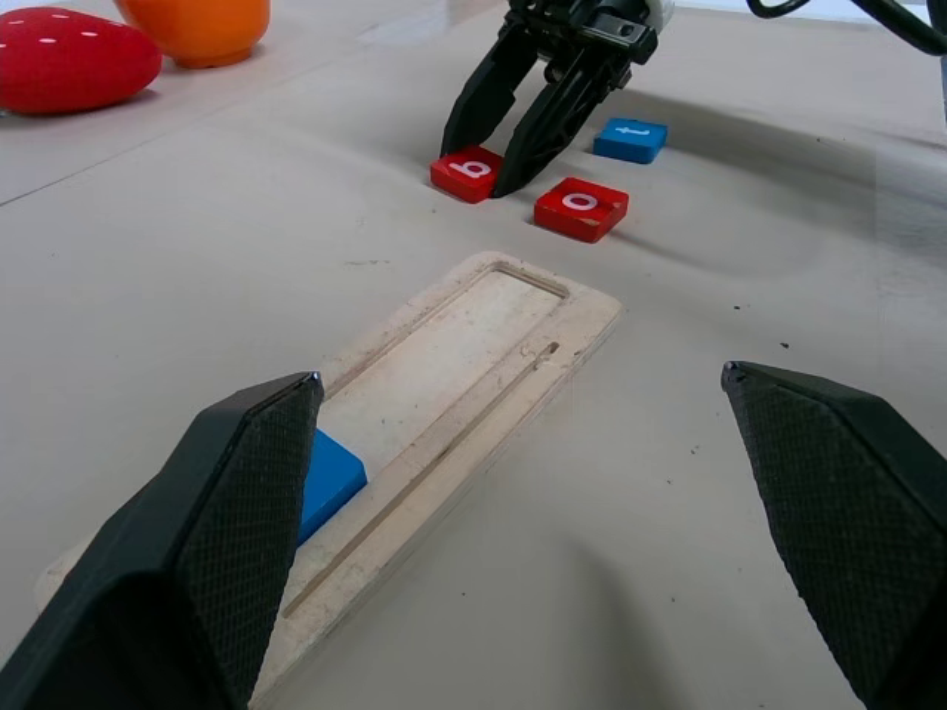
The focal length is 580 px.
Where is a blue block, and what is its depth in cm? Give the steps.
Position in the image: (632, 141)
Opposite edges: (599, 135), (662, 146)
Span in the image = √((662 − 599)² + (146 − 135)²) = 64 px
True span ≈ 3.1 cm
Distance = focal length × true span / span in the image = 580 × 3.1 / 64 = 28.1 cm
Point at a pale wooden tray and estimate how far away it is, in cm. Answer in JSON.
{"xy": [429, 395], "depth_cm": 17.3}
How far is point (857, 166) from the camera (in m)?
0.278
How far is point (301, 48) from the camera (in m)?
0.431
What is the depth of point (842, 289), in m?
0.207
